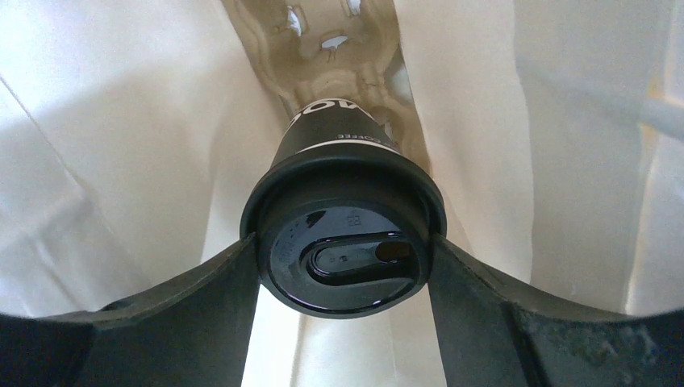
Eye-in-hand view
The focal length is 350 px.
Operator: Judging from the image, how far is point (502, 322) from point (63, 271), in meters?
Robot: 0.280 m
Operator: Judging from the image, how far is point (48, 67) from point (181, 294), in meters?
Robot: 0.214 m
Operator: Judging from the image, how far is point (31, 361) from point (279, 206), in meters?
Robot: 0.085 m
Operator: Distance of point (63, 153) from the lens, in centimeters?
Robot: 22.2 cm
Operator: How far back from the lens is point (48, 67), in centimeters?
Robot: 20.8 cm
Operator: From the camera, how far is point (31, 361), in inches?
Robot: 1.7 in
